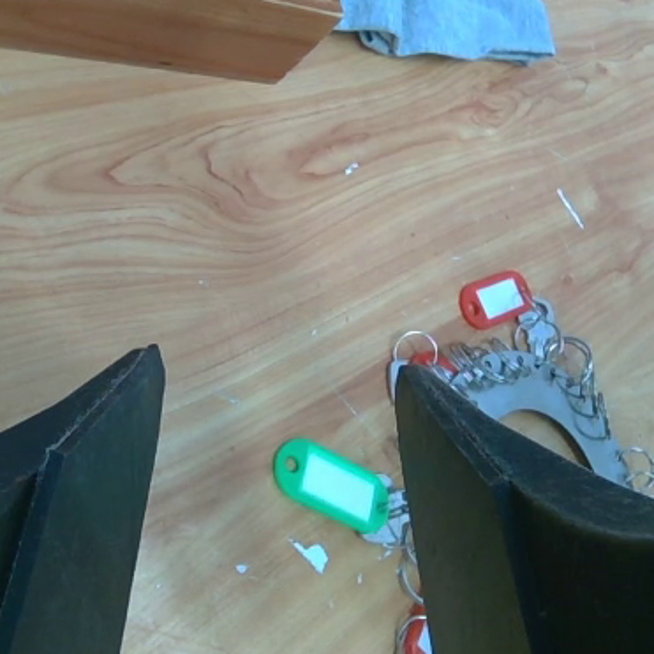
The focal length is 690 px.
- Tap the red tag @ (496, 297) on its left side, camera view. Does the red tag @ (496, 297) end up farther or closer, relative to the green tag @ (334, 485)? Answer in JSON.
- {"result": "farther"}
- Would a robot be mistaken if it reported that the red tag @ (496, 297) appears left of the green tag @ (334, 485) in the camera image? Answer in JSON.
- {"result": "yes"}
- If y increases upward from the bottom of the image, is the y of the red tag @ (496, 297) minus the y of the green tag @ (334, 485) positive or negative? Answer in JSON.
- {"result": "positive"}
